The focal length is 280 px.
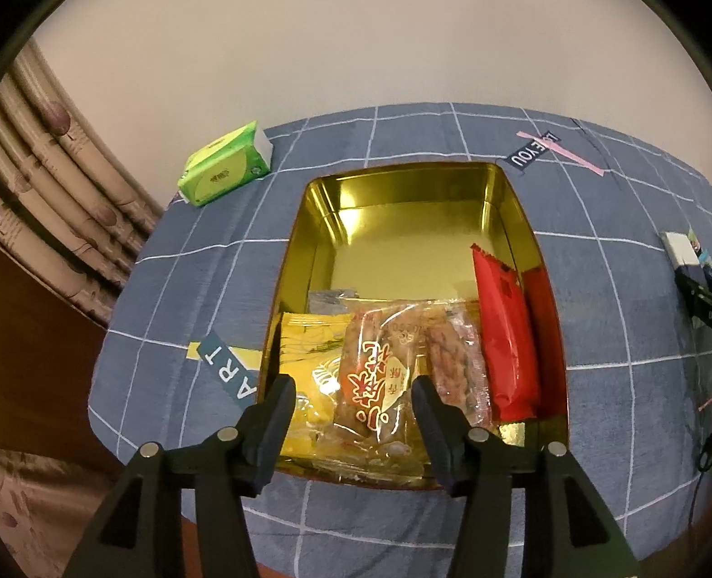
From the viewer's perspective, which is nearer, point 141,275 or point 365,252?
point 365,252

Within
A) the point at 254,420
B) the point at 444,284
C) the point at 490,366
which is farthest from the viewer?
the point at 444,284

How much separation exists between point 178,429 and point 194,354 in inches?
2.94

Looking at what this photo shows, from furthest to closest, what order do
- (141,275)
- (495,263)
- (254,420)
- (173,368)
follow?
(141,275) > (173,368) > (495,263) > (254,420)

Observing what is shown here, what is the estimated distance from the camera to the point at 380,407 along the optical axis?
121mm

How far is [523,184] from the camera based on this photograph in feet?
0.813

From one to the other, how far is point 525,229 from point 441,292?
0.268ft

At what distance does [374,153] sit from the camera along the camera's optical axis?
0.325 m

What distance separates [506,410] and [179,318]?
1.011ft

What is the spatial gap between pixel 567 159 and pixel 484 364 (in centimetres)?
31.5

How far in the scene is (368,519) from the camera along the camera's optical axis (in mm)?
135

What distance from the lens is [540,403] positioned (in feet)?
0.444

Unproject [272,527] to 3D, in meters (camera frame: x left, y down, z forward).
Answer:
(0.060, 0.172, 0.140)

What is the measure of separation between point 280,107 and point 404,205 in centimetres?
35.7

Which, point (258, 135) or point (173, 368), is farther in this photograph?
point (258, 135)

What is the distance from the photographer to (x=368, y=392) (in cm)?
12.4

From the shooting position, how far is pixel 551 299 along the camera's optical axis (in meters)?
0.135

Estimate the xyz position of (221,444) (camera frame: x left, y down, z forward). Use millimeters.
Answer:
(39, 45, 65)

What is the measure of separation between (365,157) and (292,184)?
97 mm

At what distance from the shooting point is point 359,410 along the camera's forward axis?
0.120m

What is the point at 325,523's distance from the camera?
0.137m

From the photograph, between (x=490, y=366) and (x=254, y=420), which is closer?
(x=254, y=420)

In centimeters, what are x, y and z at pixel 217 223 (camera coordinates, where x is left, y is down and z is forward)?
(18.1, -8.8, 33.0)
